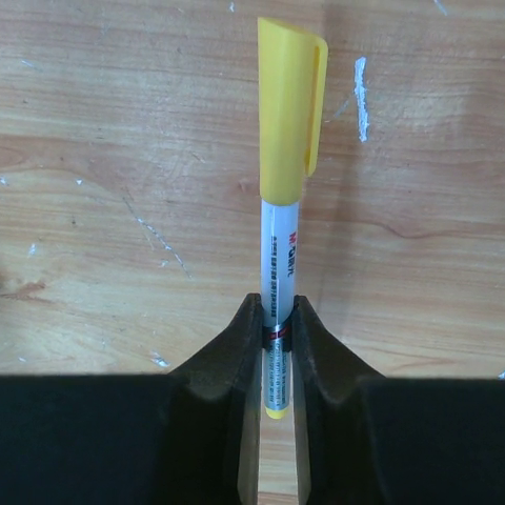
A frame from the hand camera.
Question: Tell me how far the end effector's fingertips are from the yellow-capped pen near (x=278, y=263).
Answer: 3.8 cm

